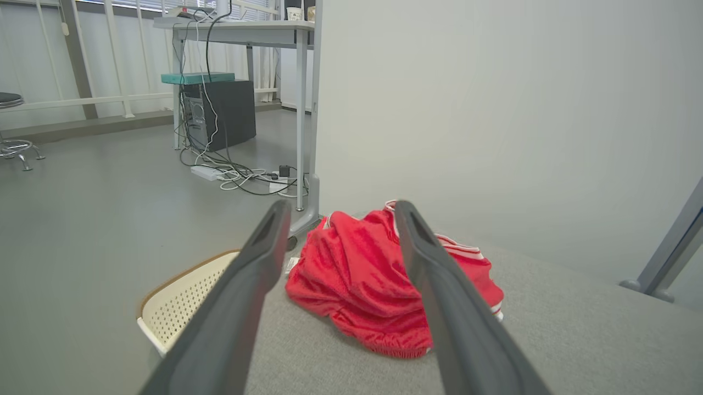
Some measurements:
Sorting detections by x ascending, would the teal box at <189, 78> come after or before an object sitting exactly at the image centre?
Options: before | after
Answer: before
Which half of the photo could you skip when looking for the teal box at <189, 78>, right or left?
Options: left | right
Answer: right
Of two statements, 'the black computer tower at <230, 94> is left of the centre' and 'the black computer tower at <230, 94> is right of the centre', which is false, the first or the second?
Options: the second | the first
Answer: the second
